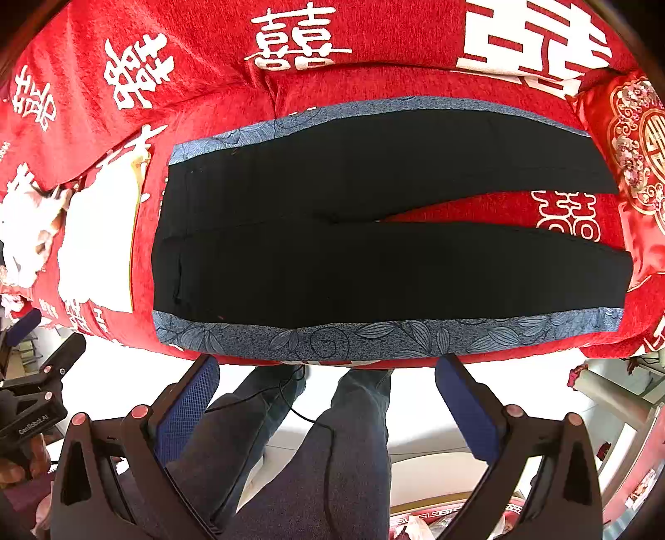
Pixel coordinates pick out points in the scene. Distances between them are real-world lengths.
- How much is the distance from the point at column 275, row 322 to the point at column 429, row 236?
- 8.5 inches or so.
- How much is the distance from the point at column 427, row 383 to the point at column 280, row 217?
- 27.3 inches or so.
- How much is the distance from the point at column 130, row 244 to the point at column 376, row 312?
- 17.8 inches or so.
- Depth check: is the point at column 427, row 383 in front of the point at column 336, row 85 from the camera's point of view?
- Nope.
- does the point at column 130, row 244 exceed 10 inches in distance from the camera
- Yep.
- From the camera, how far is the point at column 275, row 322?
- 12.5 inches or so.
- Find the depth of the point at column 280, row 217.
- Close to 12.4 inches.
